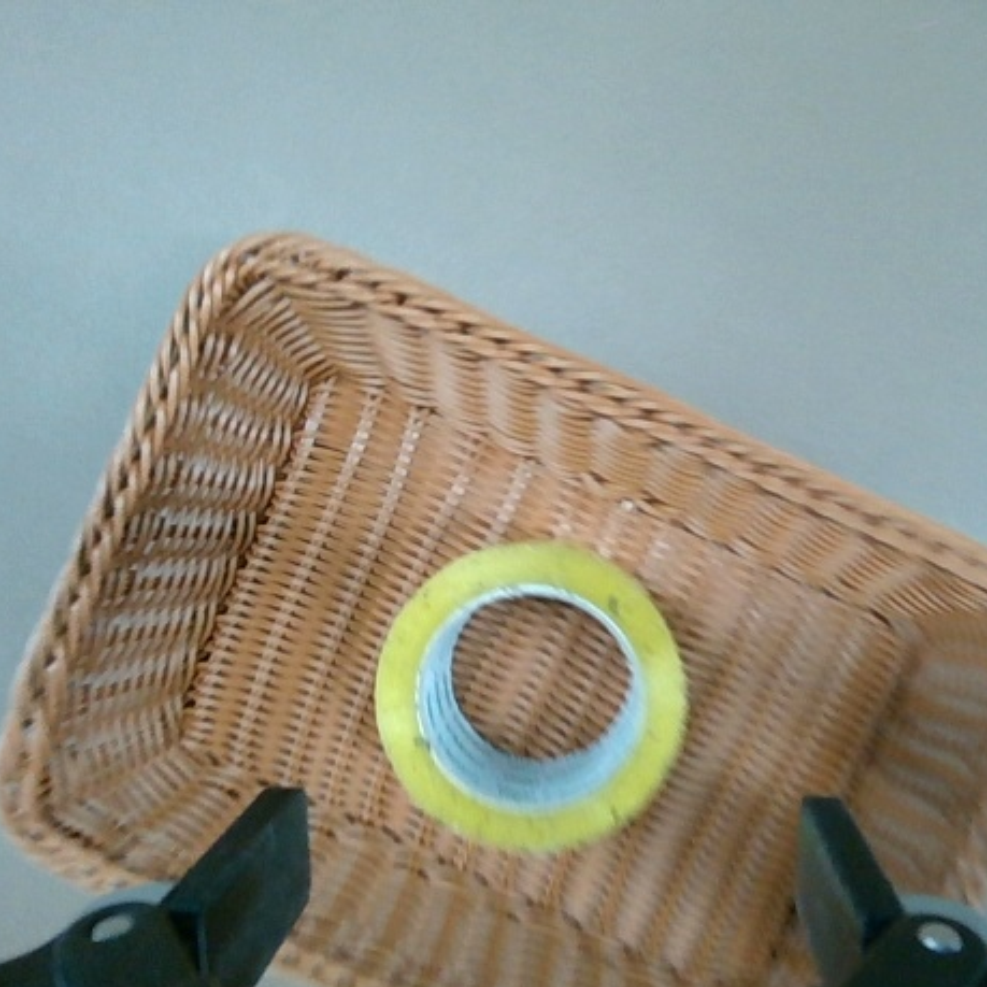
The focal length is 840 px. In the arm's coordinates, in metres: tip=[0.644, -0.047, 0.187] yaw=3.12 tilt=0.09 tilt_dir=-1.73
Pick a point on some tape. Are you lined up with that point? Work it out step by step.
Tape: at (497, 796)
Going straight down, the gripper lands at: (578, 673)
Error right in the image ≈ -0.029 m
Error up in the image ≈ -0.038 m
Image right, in the arm's axes = (cos(yaw), sin(yaw)) = (cos(3.12), sin(3.12)) = (-1.000, 0.022)
Image up, in the arm's axes = (-sin(yaw), cos(yaw)) = (-0.022, -1.000)
Move = error right · image right + error up · image up = -0.029 · (-1.000, 0.022) + (-0.038) · (-0.022, -1.000) = (0.030, 0.037) m
Goal = tip + move = (0.644, -0.047) + (0.030, 0.037) = (0.674, -0.010) m
Distance to move = √(0.030² + 0.037²) = 0.048 m
Lined up (within 0.02 m)? 0.048 ≥ 0.02, so no
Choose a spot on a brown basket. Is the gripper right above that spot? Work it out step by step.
Brown basket: at (338, 431)
Going straight down, the gripper lands at: (578, 673)
Error right in the image ≈ -0.098 m
Error up in the image ≈ 0.105 m
Image right, in the arm's axes = (cos(yaw), sin(yaw)) = (cos(3.12), sin(3.12)) = (-1.000, 0.022)
Image up, in the arm's axes = (-sin(yaw), cos(yaw)) = (-0.022, -1.000)
Move = error right · image right + error up · image up = -0.098 · (-1.000, 0.022) + 0.105 · (-0.022, -1.000) = (0.096, -0.107) m
Goal = tip + move = (0.644, -0.047) + (0.096, -0.107) = (0.740, -0.154) m
Distance to move = √(0.096² + (-0.107)²) = 0.144 m
Lined up (within 0.02 m)? 0.144 ≥ 0.02, so no
